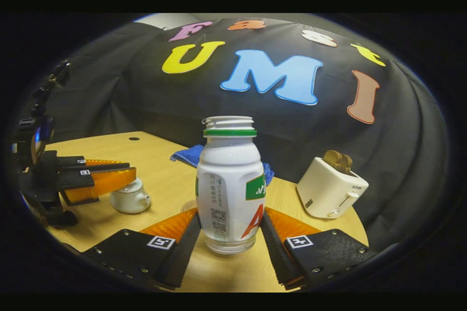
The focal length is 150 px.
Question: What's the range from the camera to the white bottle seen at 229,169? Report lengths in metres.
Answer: 0.10 m.

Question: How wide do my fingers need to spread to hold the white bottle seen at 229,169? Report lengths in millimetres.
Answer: 52 mm.

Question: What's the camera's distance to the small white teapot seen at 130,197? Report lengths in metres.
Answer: 0.19 m.

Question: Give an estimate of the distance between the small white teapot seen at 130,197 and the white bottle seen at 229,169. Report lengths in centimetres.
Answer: 18 cm.

